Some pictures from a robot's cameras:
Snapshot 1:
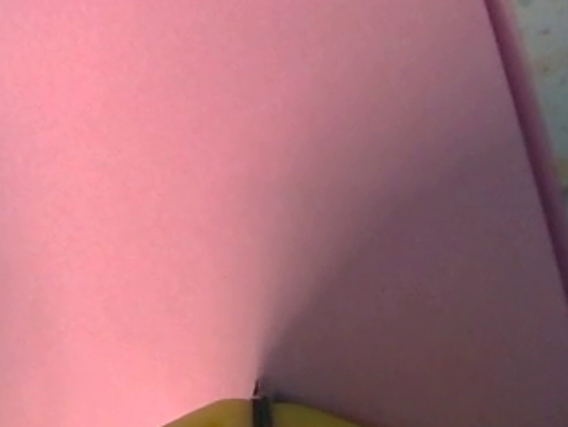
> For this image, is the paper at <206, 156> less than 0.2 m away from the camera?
yep
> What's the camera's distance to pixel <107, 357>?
about 0.117 m
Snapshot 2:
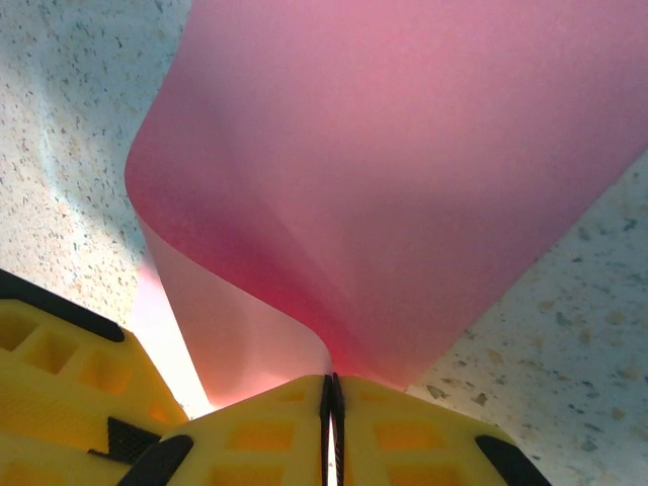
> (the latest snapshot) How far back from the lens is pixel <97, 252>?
about 0.167 m
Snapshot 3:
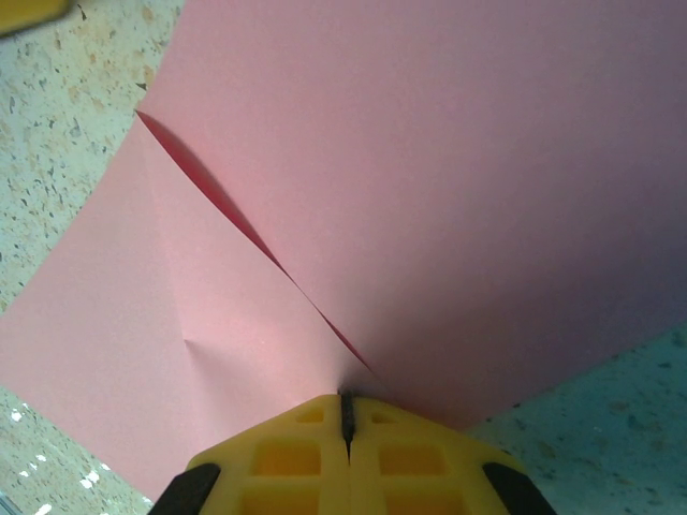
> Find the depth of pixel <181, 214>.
about 0.098 m
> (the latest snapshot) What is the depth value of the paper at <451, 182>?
about 0.066 m
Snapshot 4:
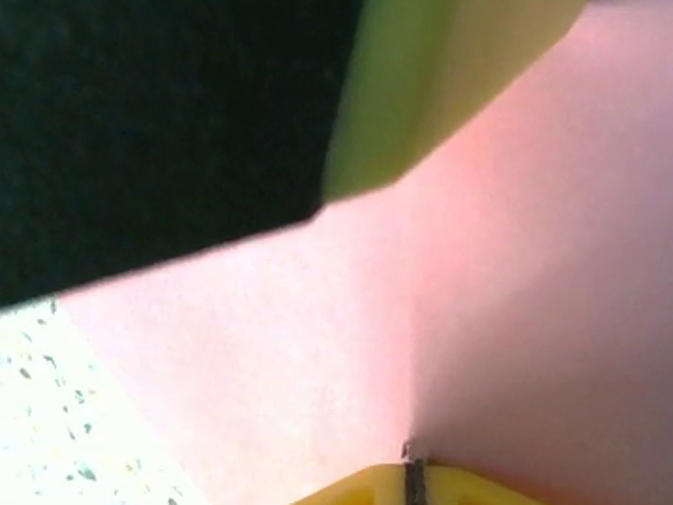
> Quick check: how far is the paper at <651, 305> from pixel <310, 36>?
about 0.052 m
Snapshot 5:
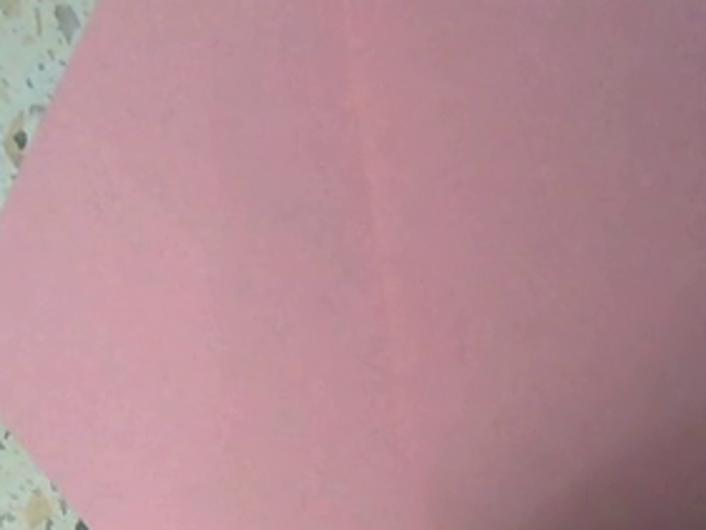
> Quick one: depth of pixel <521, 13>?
about 0.079 m
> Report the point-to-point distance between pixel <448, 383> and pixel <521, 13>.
about 0.031 m
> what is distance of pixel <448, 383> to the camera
about 0.086 m
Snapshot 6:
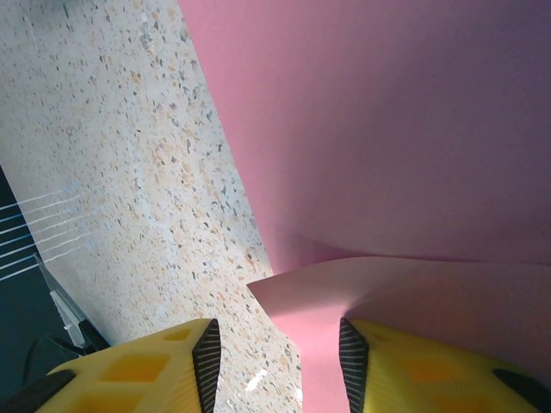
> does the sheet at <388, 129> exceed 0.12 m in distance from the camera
nope
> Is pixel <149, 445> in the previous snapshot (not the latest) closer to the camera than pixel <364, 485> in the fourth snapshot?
nope
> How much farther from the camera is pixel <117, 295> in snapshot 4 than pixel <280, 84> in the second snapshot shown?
0.029 m
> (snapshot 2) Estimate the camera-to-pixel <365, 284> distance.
about 0.091 m
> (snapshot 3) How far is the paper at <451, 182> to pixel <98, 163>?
about 0.090 m
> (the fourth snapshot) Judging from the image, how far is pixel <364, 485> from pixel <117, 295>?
about 0.052 m
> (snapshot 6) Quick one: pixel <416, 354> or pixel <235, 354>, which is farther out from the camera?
pixel <235, 354>
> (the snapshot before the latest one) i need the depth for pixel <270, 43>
about 0.093 m
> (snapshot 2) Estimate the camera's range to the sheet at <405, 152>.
about 0.076 m
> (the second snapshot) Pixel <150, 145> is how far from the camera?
about 0.122 m
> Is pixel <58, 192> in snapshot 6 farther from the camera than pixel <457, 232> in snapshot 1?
yep
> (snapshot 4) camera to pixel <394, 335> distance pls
about 0.090 m
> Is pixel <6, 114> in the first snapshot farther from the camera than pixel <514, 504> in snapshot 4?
yep
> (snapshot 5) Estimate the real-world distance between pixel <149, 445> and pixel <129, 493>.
about 0.007 m
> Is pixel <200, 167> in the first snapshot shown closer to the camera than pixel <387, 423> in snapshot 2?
nope
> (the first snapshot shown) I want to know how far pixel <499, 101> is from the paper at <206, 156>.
about 0.039 m
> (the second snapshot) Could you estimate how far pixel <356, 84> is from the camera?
about 0.077 m
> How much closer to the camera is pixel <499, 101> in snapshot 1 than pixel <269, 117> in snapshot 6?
0.021 m
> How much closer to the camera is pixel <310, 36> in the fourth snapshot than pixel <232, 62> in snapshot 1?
0.047 m
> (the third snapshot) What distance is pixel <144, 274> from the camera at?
about 0.112 m
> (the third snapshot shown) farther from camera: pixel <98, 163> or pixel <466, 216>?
pixel <98, 163>
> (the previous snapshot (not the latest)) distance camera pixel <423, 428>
about 0.088 m
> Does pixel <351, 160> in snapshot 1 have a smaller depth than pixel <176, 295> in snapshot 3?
yep
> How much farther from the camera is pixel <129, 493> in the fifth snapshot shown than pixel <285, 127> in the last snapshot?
0.029 m
